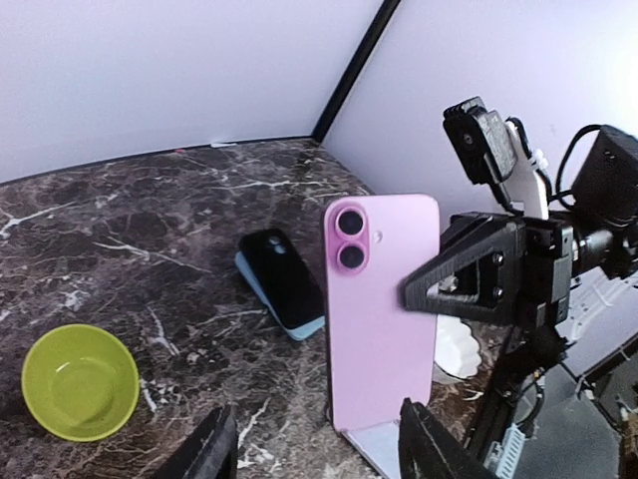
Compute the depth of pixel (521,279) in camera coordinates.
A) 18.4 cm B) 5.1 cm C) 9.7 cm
A) 18.4 cm

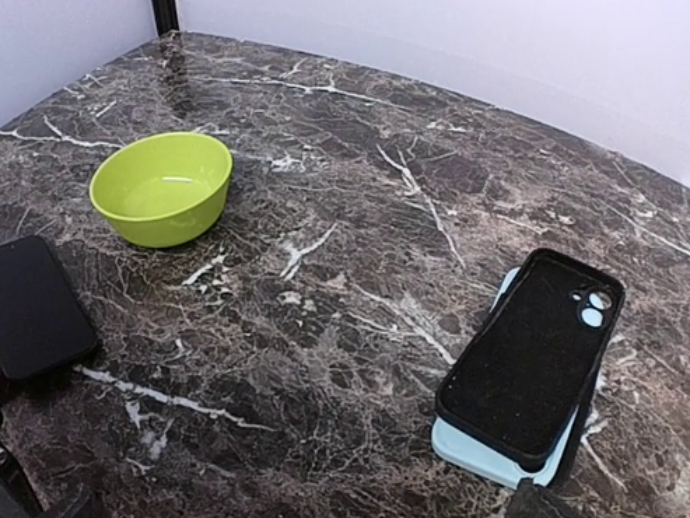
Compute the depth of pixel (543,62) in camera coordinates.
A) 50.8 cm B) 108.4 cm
A) 50.8 cm

